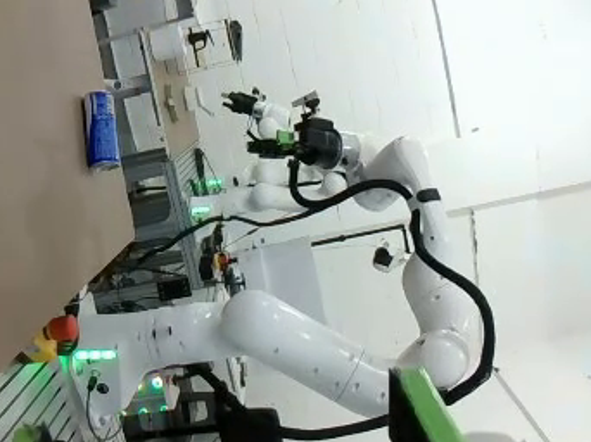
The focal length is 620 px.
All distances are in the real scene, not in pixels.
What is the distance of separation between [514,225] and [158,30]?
3272 mm

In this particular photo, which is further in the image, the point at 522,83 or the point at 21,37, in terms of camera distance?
the point at 522,83

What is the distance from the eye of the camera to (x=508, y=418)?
417.2cm

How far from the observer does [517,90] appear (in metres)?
4.67

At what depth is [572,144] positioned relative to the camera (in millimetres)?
4746

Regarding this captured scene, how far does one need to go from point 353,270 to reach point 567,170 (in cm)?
195.9

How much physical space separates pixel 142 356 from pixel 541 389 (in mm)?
4049

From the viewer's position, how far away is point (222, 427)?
12.029 feet

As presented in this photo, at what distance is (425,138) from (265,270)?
7.015ft

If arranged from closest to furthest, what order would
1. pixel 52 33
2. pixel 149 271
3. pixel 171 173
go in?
1. pixel 52 33
2. pixel 171 173
3. pixel 149 271

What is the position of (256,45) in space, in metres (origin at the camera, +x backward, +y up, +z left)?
(-4.703, 1.362, 0.278)

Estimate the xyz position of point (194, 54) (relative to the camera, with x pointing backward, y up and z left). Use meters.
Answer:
(-3.413, 0.950, 0.555)

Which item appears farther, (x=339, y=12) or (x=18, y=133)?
(x=339, y=12)

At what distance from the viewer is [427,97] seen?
4.76 metres

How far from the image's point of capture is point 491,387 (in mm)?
4650

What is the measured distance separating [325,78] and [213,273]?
2.04 m

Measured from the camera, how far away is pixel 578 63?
4.57 m

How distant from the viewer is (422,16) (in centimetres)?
456.8

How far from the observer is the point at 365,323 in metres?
5.05

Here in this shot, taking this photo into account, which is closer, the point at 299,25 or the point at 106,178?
the point at 106,178

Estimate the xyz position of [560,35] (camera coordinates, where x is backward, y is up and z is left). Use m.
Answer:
(-4.522, 1.458, -2.131)

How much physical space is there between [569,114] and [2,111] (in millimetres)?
4805

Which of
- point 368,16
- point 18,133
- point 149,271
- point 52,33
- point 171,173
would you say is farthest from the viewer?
point 368,16
